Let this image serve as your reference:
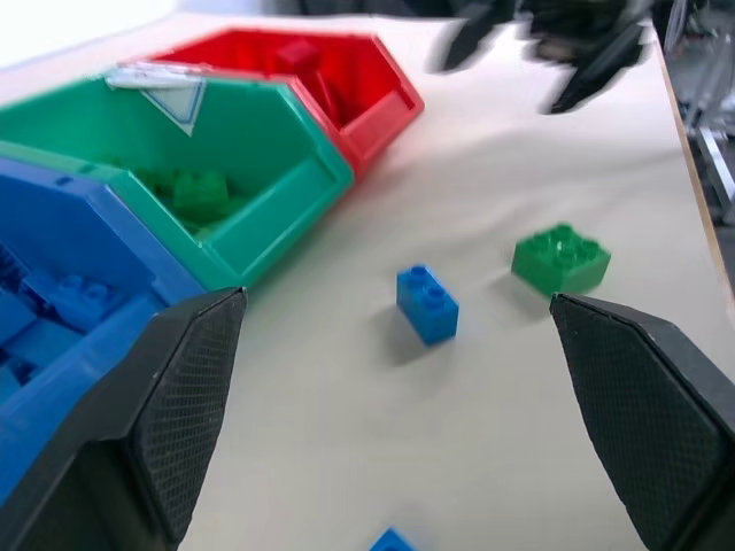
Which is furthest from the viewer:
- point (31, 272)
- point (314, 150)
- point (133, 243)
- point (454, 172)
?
point (454, 172)

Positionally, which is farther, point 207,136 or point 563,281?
point 207,136

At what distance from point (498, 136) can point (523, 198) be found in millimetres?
97

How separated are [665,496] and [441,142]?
0.336 metres

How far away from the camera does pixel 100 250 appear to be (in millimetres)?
185

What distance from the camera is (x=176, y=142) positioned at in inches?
12.11

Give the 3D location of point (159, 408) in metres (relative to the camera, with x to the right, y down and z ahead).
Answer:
(-0.028, 0.018, 0.061)

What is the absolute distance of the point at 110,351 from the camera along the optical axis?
16.2 centimetres

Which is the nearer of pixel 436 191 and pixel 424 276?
pixel 424 276

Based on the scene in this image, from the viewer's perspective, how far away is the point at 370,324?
222mm

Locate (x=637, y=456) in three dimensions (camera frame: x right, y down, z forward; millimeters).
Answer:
(43, 28, 71)

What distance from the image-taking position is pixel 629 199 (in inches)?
11.43

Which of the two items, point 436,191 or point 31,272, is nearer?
point 31,272

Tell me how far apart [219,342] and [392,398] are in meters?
0.115

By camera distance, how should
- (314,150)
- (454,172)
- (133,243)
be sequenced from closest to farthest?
(133,243) < (314,150) < (454,172)

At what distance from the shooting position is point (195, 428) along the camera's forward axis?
0.072 meters

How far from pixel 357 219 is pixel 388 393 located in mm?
133

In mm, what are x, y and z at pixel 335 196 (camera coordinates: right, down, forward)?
(-18, -47, 265)

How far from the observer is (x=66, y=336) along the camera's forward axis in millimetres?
201

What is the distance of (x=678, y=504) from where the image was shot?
2.46 inches

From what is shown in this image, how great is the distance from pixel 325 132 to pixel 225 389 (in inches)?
8.28

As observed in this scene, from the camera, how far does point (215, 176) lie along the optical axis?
0.970ft

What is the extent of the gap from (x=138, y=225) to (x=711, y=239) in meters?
0.296
